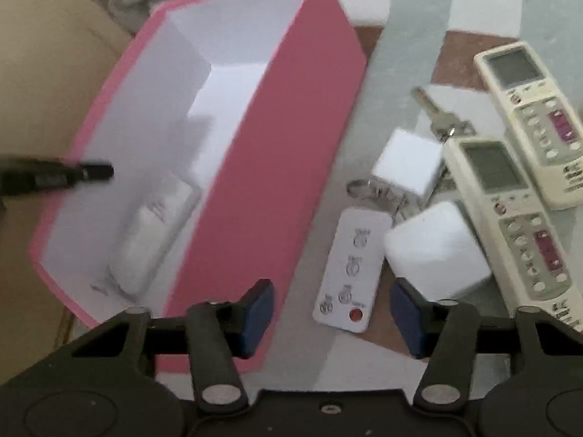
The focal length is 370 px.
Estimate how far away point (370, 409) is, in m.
0.06
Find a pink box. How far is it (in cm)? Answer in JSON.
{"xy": [234, 90], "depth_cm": 37.9}
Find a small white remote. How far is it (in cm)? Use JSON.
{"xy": [516, 232], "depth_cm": 19.6}
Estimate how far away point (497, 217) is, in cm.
20.1
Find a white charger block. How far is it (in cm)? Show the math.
Location: (408, 164)
Edges: (382, 152), (438, 174)
Span in pixels = sqrt((438 - 382)^2 + (174 - 152)^2) = 60 px
Physical span: about 4.1 cm
Depth = focal length * physical span / span in pixels = 370 * 4.1 / 60 = 25.3 cm
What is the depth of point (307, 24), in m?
0.23
